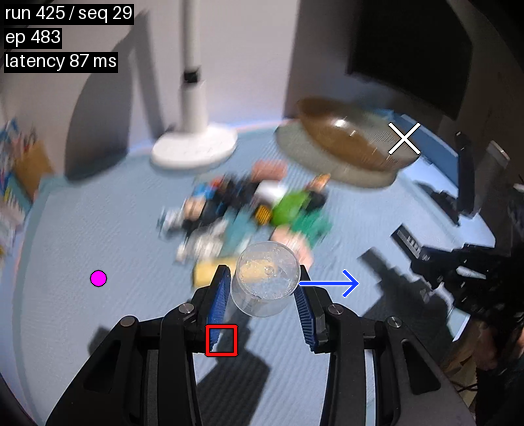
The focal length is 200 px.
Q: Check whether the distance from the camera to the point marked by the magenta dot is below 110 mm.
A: no
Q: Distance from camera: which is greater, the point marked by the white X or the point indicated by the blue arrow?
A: point marked by the white X
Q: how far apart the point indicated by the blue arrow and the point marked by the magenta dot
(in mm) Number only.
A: 280
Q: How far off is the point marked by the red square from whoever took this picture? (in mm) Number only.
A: 144
